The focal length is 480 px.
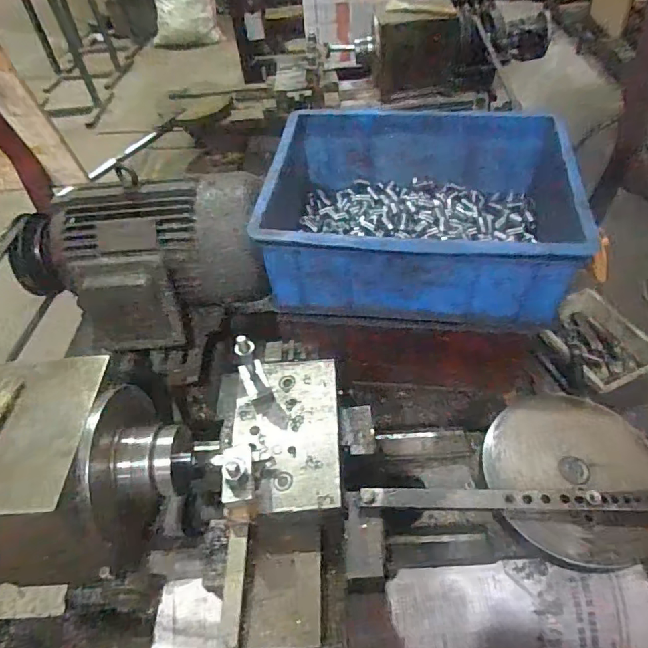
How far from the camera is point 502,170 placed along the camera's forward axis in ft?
2.481

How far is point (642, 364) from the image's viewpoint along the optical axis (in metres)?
0.739

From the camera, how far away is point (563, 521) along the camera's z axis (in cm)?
48.0

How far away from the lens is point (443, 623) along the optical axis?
1.785 ft

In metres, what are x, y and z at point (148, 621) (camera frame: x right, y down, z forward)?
(-0.220, 0.372, 0.602)

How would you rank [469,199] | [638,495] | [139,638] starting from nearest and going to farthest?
1. [638,495]
2. [139,638]
3. [469,199]

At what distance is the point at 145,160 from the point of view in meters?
1.351

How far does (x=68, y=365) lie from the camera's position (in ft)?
1.571

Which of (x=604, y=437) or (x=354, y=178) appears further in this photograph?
(x=354, y=178)

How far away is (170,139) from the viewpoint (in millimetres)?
1328

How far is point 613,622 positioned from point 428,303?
0.423m

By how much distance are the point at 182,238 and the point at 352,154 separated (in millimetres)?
331

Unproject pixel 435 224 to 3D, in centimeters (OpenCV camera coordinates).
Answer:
(15.7, -14.1, 68.0)

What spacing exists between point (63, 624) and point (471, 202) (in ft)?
2.637

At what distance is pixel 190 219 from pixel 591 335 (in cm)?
67.9

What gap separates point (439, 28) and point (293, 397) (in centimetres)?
91.7

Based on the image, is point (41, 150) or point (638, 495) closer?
point (638, 495)

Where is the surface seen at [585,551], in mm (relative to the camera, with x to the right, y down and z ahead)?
(261, 227, 470)

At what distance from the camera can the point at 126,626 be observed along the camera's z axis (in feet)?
1.991

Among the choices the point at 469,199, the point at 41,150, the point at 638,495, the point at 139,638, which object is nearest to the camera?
the point at 638,495

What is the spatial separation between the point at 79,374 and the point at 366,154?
57.1 cm

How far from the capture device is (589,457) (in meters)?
0.522

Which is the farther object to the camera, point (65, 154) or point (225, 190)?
point (65, 154)
